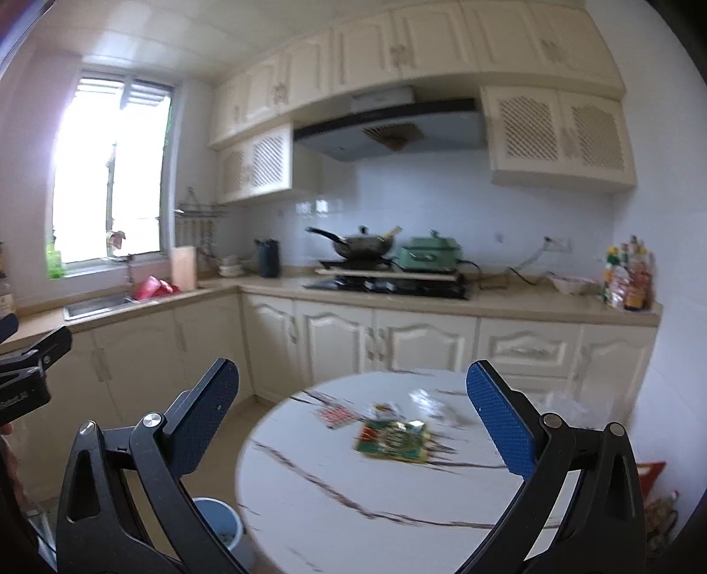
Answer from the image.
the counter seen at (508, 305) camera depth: 84 centimetres
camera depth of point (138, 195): 137 centimetres
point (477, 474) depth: 28 centimetres
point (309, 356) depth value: 125 centimetres
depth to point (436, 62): 85 centimetres
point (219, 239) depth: 184 centimetres
